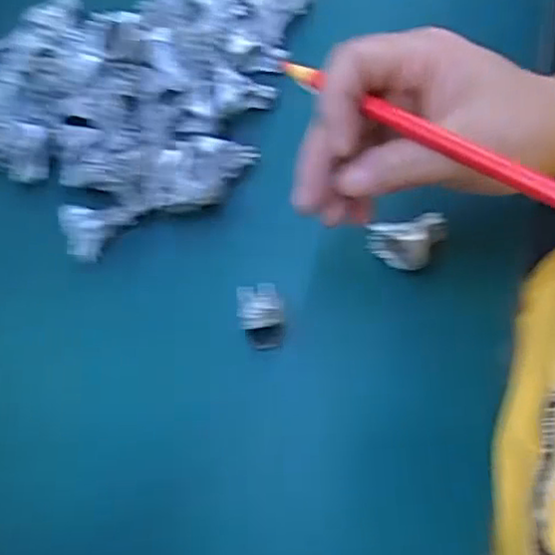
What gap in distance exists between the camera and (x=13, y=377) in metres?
0.38

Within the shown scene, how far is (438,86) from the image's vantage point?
0.892ft

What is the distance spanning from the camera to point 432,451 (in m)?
0.38

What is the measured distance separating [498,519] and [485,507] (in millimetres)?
12

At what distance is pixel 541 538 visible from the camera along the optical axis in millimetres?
237

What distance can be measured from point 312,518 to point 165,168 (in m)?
0.21

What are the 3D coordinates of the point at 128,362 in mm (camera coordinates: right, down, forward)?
(-85, 48, 384)

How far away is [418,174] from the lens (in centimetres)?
27.1

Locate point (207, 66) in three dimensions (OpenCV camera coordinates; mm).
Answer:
(-42, -128, 405)

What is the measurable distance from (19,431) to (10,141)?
166 mm

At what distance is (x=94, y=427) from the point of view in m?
0.38

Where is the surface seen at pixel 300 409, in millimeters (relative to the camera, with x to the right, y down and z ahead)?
(14, 77, 394)

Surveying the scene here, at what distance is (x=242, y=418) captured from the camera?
39.2cm

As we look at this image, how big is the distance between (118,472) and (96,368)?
0.06m

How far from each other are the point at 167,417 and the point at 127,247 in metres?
0.10

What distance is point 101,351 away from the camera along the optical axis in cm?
38.2

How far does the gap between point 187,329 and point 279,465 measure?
0.10m

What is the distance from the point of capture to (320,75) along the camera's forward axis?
0.29m
